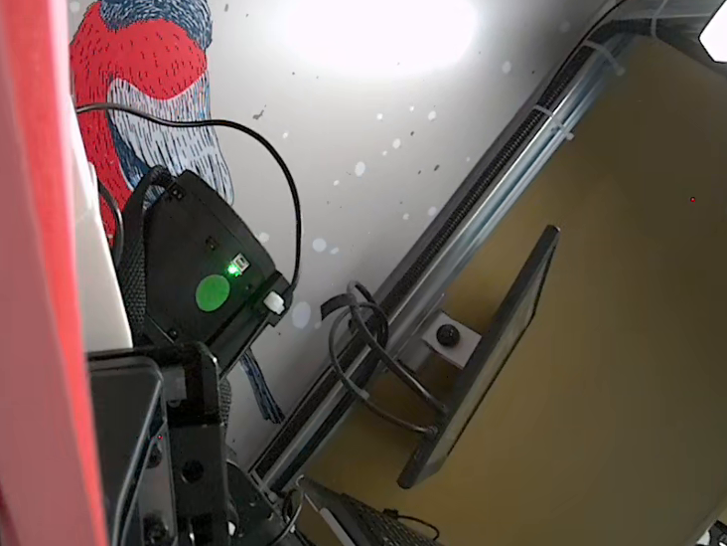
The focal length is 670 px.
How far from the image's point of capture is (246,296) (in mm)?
303

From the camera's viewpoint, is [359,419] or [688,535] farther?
[688,535]

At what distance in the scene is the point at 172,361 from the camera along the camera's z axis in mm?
204

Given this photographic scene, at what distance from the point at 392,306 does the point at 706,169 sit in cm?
47.5

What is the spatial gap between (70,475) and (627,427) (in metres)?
1.060

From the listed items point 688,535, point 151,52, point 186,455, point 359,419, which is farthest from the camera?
point 688,535

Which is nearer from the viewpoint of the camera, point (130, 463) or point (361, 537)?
point (130, 463)

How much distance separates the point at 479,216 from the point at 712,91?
1.262 feet

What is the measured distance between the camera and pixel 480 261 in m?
0.838

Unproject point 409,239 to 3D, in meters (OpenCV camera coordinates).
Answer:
(0.040, -0.033, 0.745)

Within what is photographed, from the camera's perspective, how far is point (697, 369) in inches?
42.54

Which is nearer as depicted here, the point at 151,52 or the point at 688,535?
the point at 151,52

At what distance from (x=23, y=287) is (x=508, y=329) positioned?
0.537 metres

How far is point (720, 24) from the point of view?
0.641 m

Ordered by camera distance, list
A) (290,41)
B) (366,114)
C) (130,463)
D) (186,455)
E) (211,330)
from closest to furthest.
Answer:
(130,463)
(186,455)
(211,330)
(290,41)
(366,114)

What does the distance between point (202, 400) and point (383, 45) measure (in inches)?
20.92

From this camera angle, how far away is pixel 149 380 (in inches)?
6.99

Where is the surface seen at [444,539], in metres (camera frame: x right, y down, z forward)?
(0.097, 0.336, 0.968)

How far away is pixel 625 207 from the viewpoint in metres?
0.942

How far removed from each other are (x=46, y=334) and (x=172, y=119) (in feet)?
1.793

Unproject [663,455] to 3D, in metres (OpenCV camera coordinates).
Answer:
(0.399, 0.243, 1.106)

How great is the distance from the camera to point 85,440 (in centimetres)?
8.4

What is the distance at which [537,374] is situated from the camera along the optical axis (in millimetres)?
957
